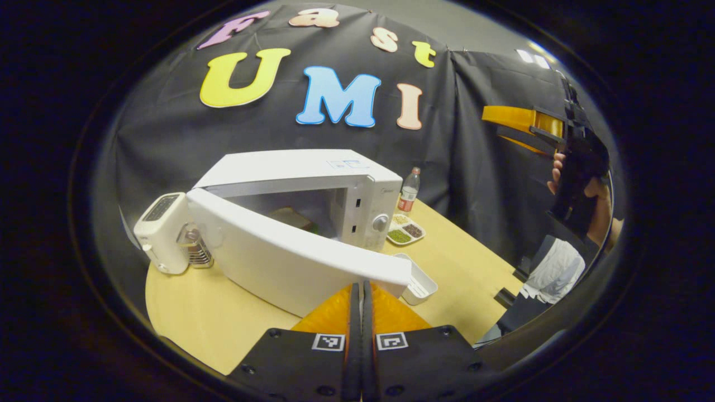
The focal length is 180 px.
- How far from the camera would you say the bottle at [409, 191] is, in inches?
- 26.4 inches
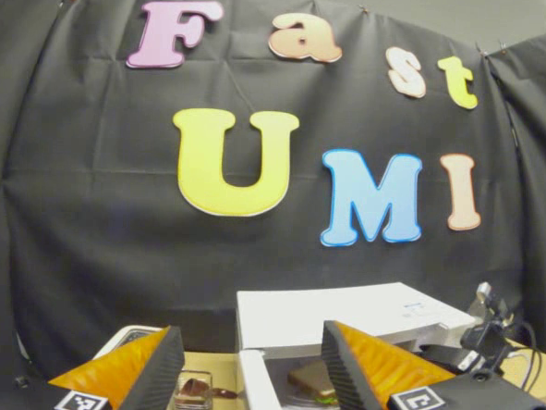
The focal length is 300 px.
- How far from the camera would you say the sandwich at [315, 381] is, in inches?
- 20.0 inches
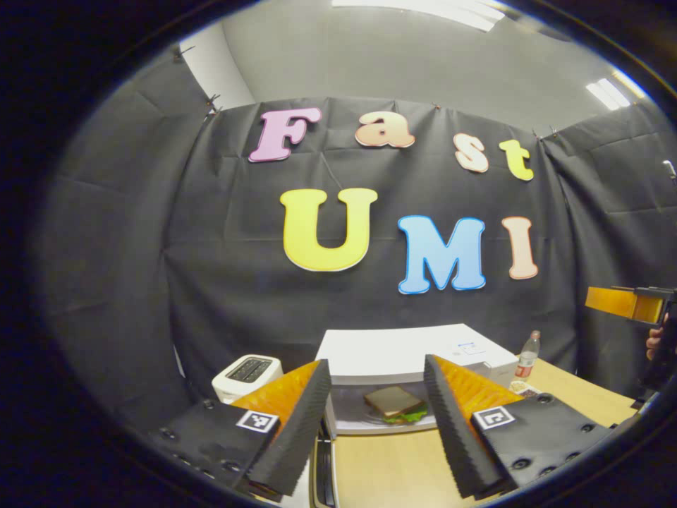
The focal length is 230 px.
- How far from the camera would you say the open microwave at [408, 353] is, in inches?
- 16.9 inches
